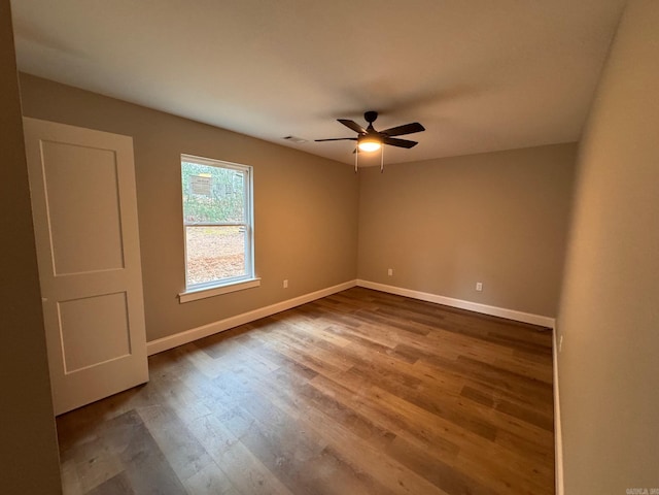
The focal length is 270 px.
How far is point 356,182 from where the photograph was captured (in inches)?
209

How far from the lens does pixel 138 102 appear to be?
8.14ft

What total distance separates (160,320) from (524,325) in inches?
179

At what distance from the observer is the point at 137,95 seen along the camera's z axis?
2.33 metres

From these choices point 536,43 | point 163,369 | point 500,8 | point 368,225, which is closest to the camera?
point 500,8

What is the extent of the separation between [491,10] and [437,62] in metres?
0.45

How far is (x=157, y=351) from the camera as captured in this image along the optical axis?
282 cm

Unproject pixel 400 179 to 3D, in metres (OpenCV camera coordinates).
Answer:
(1.27, -1.21, 4.83)

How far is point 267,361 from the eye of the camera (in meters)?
2.68

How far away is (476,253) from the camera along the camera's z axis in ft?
13.6

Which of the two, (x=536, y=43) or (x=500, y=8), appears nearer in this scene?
(x=500, y=8)

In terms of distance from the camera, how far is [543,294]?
3.64 m

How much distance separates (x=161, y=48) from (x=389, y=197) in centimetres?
398

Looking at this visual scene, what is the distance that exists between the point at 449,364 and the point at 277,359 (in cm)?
173

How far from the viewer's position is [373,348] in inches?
118

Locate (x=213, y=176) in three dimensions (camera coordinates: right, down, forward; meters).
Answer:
(-1.40, -0.85, 3.24)

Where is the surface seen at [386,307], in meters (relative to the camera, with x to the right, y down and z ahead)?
(0.92, 0.97, 4.31)

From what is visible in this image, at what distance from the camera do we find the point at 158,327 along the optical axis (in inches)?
111

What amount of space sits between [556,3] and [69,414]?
3.86 m

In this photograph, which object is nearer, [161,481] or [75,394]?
[161,481]

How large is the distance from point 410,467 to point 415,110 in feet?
9.03

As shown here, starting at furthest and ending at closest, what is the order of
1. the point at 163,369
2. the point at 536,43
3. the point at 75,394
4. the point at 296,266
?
1. the point at 296,266
2. the point at 163,369
3. the point at 75,394
4. the point at 536,43
